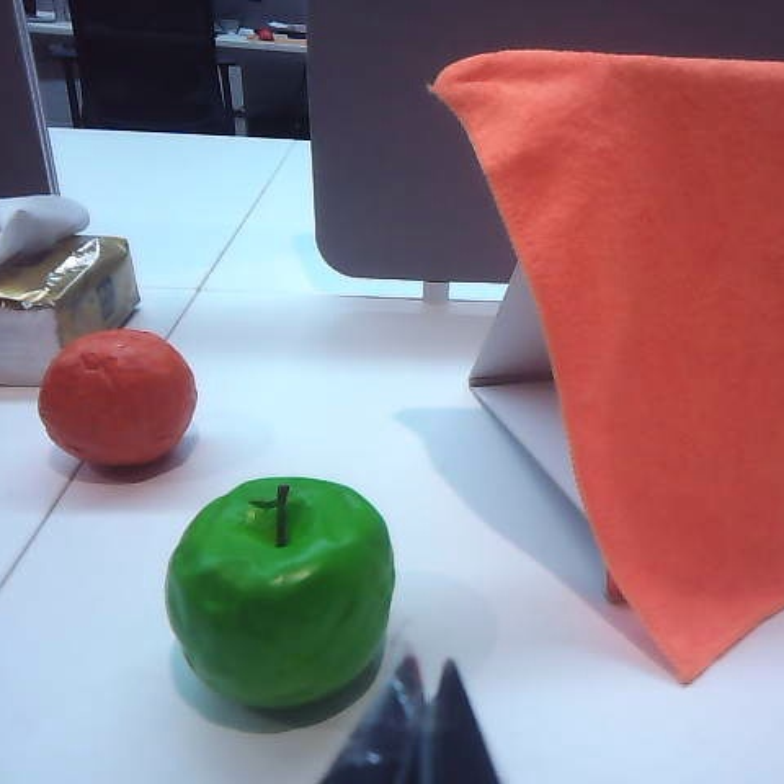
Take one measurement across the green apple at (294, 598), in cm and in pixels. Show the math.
True size ≈ 7.8 cm
Endpoints: (165, 576), (389, 615)
Size in pixels = sqrt((389 - 165)^2 + (615 - 576)^2) = 227 px
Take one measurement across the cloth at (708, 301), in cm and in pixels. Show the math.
True size ≈ 25.6 cm
Endpoints: (690, 682), (721, 60)
Size in pixels = sqrt((721 - 690)^2 + (682 - 60)^2) = 623 px
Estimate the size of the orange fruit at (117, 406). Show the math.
True size ≈ 7.1 cm
Endpoints: (117, 329), (117, 467)
Size in pixels = 467 - 329 = 138 px
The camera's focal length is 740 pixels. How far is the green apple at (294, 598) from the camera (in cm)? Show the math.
Depth = focal length * true size / size in pixels = 740 * 7.8 / 227 = 25.4 cm
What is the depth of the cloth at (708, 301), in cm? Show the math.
Depth = focal length * true size / size in pixels = 740 * 25.6 / 623 = 30.4 cm
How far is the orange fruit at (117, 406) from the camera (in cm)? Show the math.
Depth = focal length * true size / size in pixels = 740 * 7.1 / 138 = 38.1 cm
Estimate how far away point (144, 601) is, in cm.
31.6
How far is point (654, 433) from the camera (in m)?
0.317
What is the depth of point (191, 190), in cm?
90.6
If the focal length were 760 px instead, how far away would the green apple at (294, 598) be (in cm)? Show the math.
Depth = focal length * true size / size in pixels = 760 * 7.8 / 227 = 26.1 cm
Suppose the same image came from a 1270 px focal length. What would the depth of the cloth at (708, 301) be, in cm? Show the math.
Depth = focal length * true size / size in pixels = 1270 * 25.6 / 623 = 52.2 cm
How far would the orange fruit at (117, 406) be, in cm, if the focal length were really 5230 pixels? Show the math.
Depth = focal length * true size / size in pixels = 5230 * 7.1 / 138 = 269.1 cm
